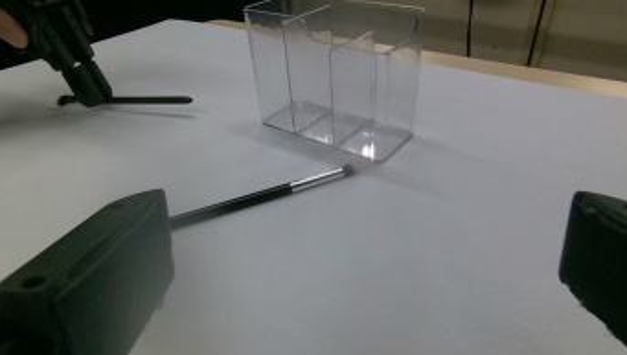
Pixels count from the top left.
Operator: Please report how much more distance separates the camera from point <594, 26> than from the organizer seen at <335, 74>. Measure in cm.
Robot: 92.8 cm.
Operator: From the camera, how far is point <260, 109> in cm?
Robot: 35.5 cm.
Operator: distance from point <537, 173> to the organizer seen at <335, 74> in cm?
Robot: 16.0 cm.
Operator: Estimate the camera's range to point <182, 320>. Measure in cm.
Robot: 20.0 cm.
Operator: What's the z-distance of point <537, 173> from the camera in cm?
Robot: 27.7 cm.
Operator: Can you measure point <594, 26> to point <260, 109> in cm?
Robot: 132.8 cm.
Operator: Which is more close to camera, point <501, 326> or point <355, 157>?
Robot: Point <501, 326>.
